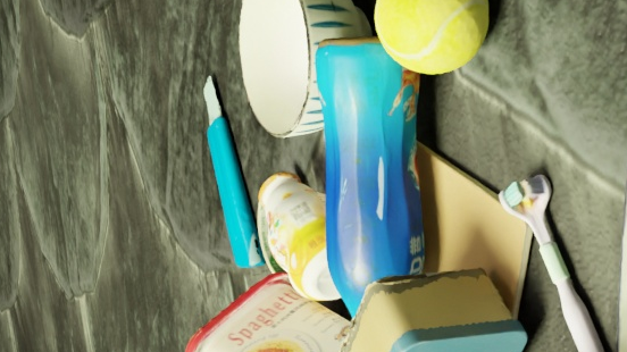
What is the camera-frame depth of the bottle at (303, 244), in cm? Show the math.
Edge pixels: (290, 172), (309, 299)
True span across the view ≈ 9.3 cm
Span in the image = √((309 − 290)² + (299 − 172)²) = 128 px
Focal length ≈ 1040 px
Distance = focal length × true span / span in the image = 1040 × 9.3 / 128 = 75.6 cm
